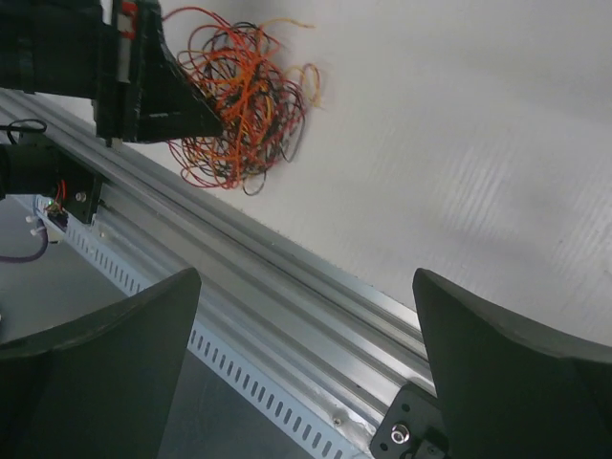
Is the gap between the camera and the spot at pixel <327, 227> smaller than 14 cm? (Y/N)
N
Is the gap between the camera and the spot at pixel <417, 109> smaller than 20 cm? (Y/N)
N
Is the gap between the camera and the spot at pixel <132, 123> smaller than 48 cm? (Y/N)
Y
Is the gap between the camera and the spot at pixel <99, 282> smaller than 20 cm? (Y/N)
N
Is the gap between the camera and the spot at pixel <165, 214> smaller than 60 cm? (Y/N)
Y
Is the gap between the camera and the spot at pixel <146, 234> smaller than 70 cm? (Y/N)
Y
